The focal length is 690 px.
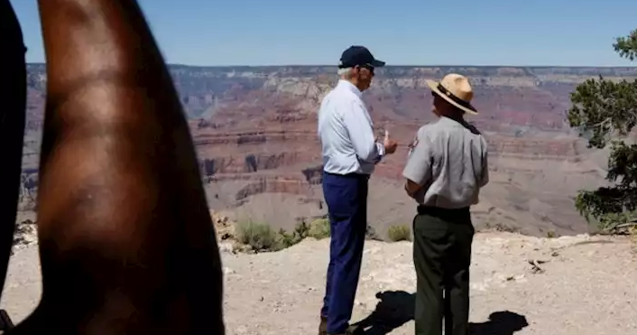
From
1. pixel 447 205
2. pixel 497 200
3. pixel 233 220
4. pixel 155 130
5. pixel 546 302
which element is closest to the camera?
pixel 155 130

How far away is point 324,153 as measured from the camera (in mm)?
4405

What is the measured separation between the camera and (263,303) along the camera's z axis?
652cm

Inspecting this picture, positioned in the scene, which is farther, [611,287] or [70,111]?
[611,287]

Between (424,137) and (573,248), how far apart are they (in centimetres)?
514

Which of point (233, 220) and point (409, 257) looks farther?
point (233, 220)

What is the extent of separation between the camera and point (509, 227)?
11.9m

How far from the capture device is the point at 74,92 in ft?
2.32

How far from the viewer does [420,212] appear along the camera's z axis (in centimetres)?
421

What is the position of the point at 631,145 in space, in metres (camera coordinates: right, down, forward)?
(5.46, -0.37, 11.73)

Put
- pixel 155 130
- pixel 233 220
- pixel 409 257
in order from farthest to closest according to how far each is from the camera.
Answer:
1. pixel 233 220
2. pixel 409 257
3. pixel 155 130

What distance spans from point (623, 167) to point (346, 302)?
28.8 ft

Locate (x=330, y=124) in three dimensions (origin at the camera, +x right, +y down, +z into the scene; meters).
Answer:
(0.08, -0.27, 4.33)

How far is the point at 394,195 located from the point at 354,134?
2708 inches

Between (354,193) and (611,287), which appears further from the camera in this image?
(611,287)

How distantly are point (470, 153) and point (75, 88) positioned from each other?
3561 mm

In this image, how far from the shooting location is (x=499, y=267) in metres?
7.47

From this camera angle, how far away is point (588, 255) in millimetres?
7957

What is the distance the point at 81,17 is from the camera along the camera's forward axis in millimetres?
713

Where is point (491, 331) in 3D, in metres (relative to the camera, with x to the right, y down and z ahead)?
(1.37, 1.30, 5.51)

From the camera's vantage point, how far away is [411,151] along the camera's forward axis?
4.15 metres

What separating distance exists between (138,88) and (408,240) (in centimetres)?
889

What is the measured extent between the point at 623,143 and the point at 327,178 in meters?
8.71
